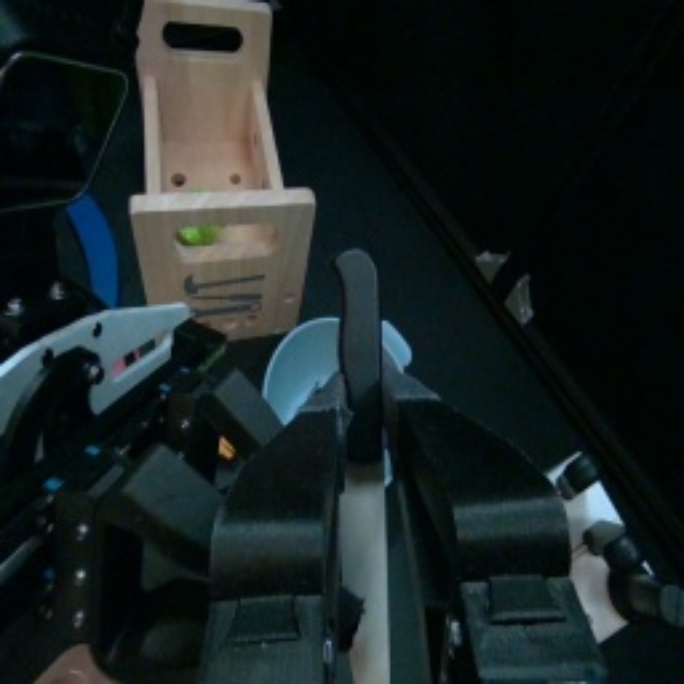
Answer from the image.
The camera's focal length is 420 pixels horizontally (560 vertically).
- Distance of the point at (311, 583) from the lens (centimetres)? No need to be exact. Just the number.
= 7
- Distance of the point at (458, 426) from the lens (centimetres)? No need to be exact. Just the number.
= 10
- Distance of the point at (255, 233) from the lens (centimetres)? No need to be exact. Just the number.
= 39
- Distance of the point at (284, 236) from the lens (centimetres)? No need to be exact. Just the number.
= 32
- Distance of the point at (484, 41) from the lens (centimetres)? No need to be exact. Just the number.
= 41
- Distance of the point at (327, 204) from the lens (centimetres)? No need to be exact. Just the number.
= 51
